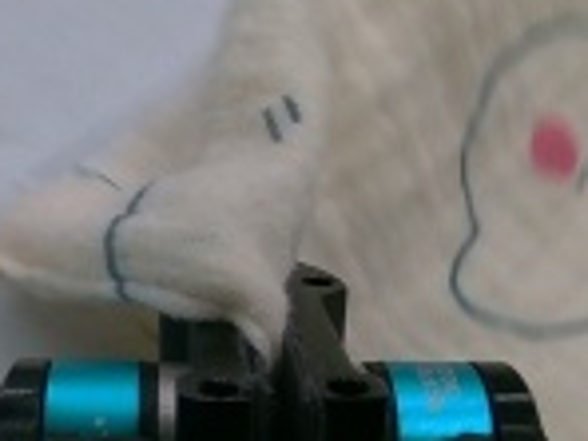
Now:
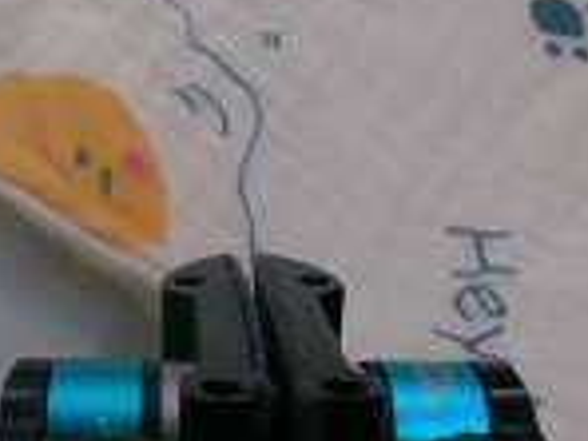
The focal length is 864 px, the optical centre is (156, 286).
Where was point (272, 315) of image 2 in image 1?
on the gripper
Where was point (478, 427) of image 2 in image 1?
on the gripper
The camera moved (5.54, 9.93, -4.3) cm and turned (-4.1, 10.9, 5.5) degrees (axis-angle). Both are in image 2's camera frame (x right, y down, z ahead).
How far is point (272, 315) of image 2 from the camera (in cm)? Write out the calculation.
Same point in image 1: it moves with the camera, so can't triangulate
Depth by eye ~ 9.0 cm
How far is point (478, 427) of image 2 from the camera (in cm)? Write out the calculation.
Same point in image 1: it moves with the camera, so can't triangulate
Depth by eye ~ 7.9 cm
